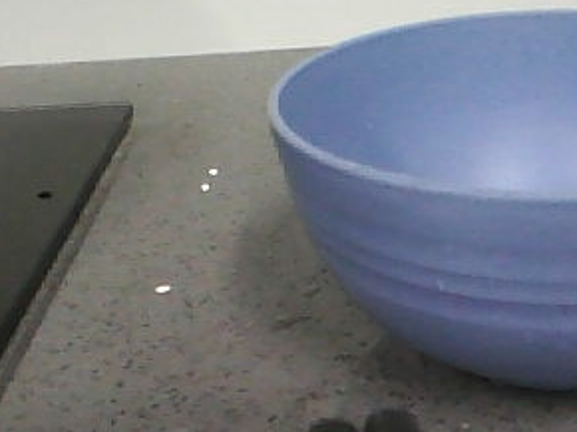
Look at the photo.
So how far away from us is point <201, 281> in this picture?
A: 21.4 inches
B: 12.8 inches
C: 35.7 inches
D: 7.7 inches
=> B: 12.8 inches
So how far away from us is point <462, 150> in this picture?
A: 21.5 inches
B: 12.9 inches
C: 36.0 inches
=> B: 12.9 inches
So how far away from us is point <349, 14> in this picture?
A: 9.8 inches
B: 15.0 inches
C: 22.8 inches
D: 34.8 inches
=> C: 22.8 inches
